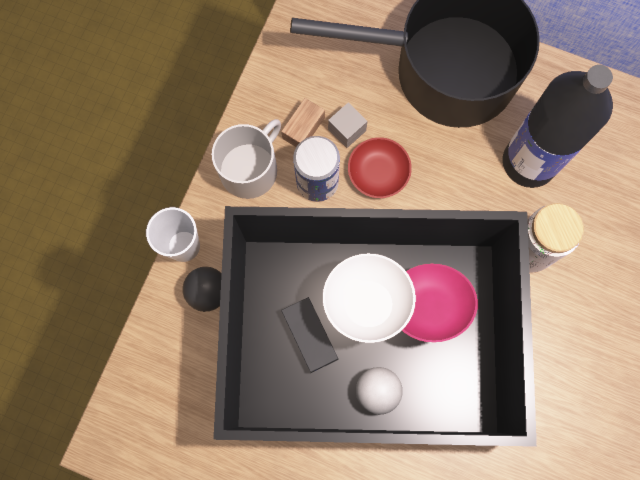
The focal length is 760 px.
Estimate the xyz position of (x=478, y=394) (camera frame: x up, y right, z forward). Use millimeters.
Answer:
(-227, 233, 1113)

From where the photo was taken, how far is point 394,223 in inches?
40.62

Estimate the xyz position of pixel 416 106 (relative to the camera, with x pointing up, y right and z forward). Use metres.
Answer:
(0.212, 0.153, 1.202)

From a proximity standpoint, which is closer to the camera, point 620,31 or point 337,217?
point 337,217

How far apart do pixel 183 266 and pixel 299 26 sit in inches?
15.67

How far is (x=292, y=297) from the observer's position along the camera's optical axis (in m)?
1.147

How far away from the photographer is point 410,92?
3.881 ft

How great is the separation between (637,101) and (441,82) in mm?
315

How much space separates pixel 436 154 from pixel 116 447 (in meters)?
0.656

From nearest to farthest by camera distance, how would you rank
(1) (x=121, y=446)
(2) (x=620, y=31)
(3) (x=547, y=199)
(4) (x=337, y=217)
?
1. (4) (x=337, y=217)
2. (1) (x=121, y=446)
3. (3) (x=547, y=199)
4. (2) (x=620, y=31)

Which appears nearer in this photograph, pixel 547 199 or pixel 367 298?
pixel 367 298

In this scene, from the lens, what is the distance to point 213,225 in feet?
3.856

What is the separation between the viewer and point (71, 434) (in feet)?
6.619

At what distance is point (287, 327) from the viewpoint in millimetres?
1137

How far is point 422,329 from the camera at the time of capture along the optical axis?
3.446 ft

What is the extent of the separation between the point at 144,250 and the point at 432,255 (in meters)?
1.172

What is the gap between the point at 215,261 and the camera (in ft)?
3.815

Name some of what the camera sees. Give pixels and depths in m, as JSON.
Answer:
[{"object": "block", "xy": [347, 125], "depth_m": 1.164}, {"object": "bottle", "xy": [559, 126], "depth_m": 0.958}]
